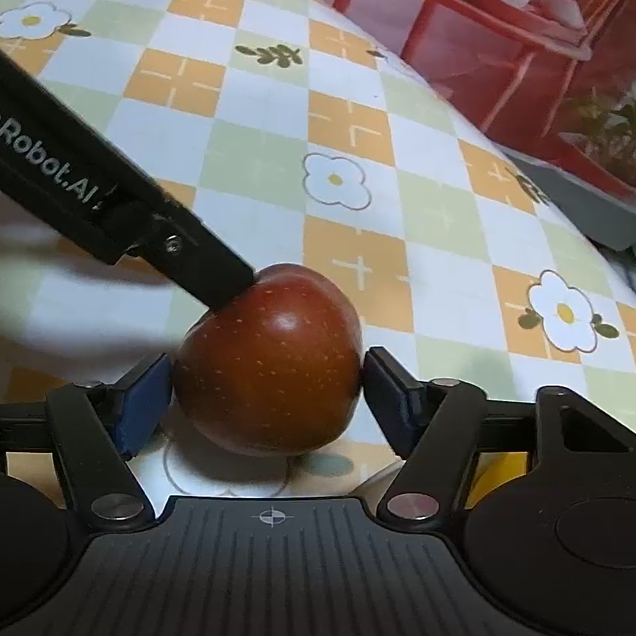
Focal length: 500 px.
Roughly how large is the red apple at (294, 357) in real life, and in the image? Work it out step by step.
Physical size: about 5.5 cm
Endpoints: (201, 431), (354, 310)
Size in pixels = sqrt((354 - 201)^2 + (431 - 310)^2) = 195 px
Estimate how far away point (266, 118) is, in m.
0.288
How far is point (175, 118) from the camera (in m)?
0.271
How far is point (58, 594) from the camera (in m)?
0.041
